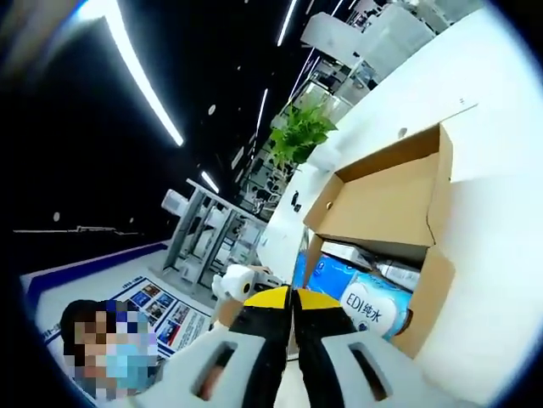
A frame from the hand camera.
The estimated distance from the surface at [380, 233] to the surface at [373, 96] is 0.864 m.
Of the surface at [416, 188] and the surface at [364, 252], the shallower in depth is the surface at [416, 188].
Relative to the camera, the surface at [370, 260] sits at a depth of 0.227 m.
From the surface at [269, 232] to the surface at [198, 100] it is 2.526 m.
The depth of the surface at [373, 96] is 0.712 m.
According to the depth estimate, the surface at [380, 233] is 0.202 m from the camera.
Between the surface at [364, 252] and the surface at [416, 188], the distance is 0.117 m.
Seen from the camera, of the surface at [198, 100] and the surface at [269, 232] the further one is the surface at [198, 100].
